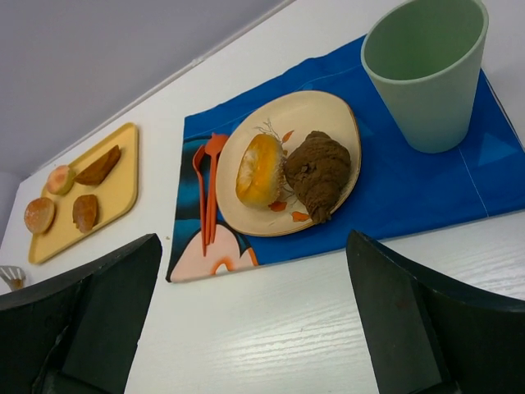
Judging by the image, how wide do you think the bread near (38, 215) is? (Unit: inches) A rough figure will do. 2 inches
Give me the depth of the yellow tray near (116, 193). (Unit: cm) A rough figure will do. 60 centimetres
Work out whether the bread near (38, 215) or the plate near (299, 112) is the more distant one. The bread
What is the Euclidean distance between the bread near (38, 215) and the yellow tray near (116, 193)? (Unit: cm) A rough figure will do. 20 centimetres
